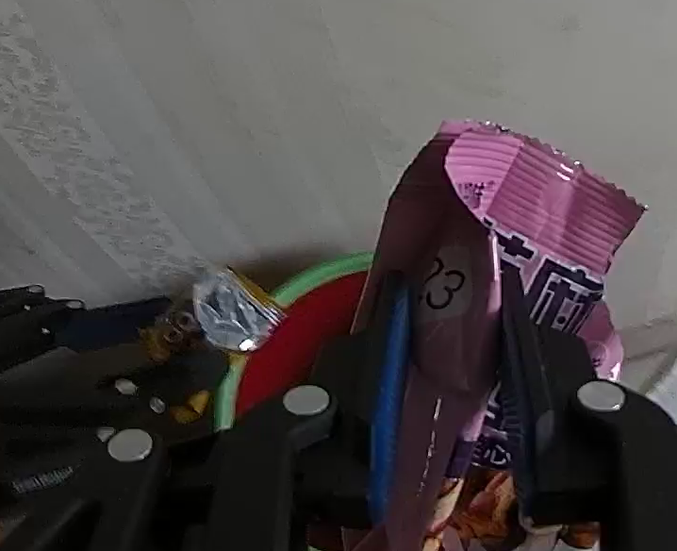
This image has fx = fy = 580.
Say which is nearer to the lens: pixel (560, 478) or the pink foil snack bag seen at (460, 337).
pixel (560, 478)
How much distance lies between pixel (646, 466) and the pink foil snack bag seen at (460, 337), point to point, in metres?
0.050 m
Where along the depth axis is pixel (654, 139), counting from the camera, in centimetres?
40.5 cm
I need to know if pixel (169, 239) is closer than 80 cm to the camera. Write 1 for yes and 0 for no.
1
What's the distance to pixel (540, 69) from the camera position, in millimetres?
343 mm
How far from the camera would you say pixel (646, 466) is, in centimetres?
6.3 cm
